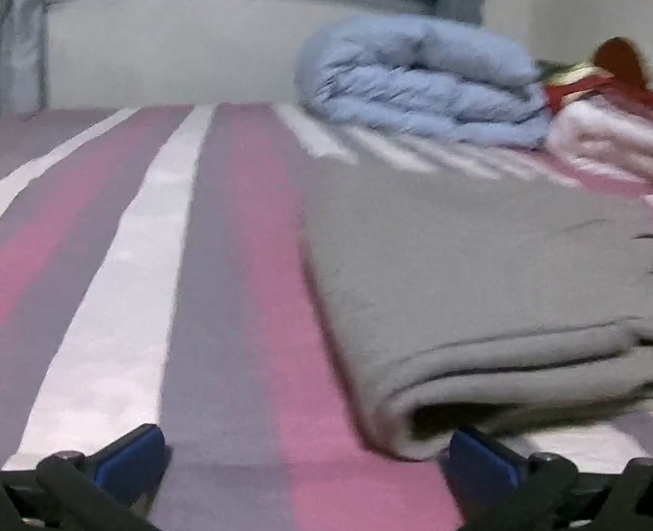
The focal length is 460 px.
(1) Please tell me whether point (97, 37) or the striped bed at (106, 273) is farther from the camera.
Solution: point (97, 37)
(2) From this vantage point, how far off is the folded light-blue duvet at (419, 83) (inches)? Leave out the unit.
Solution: 34.4
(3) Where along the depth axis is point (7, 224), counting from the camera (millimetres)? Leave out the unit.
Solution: 343
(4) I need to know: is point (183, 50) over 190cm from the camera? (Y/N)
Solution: N
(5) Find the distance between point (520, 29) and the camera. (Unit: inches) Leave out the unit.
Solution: 69.7
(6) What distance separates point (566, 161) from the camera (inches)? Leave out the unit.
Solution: 36.7
